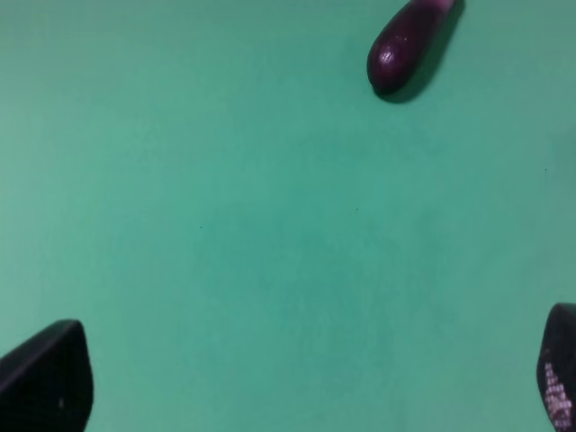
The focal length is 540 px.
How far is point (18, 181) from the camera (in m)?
0.398
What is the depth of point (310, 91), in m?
0.429
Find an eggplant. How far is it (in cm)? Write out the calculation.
Location: (397, 53)
Edge pixels: (386, 26), (425, 51)
Apparent size = √((425 - 386)² + (51 - 26)²) = 46 px
Actual size ≈ 3.5 cm
Depth = focal length · actual size / apparent size = 540 · 3.5 / 46 = 41.1 cm
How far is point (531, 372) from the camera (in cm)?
33.4
